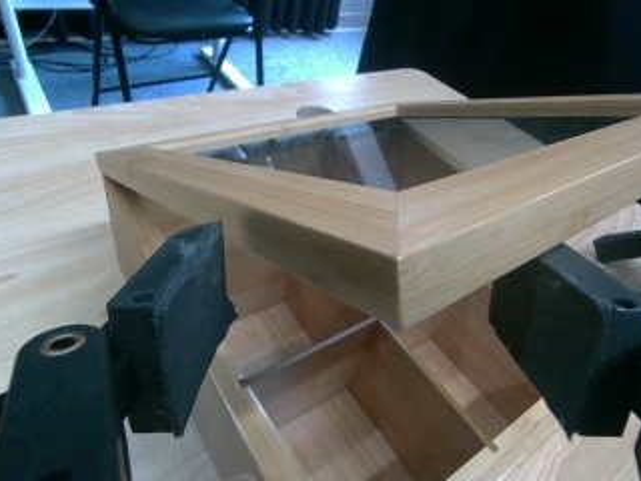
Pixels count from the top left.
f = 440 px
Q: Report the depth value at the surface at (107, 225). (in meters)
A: approximately 0.314 m
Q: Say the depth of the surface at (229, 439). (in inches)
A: approximately 6.7 in
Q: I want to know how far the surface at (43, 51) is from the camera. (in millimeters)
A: approximately 1725 mm
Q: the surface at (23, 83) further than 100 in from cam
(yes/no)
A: no
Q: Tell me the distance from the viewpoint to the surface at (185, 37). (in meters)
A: approximately 1.110 m
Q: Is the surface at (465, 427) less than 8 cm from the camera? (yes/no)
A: no
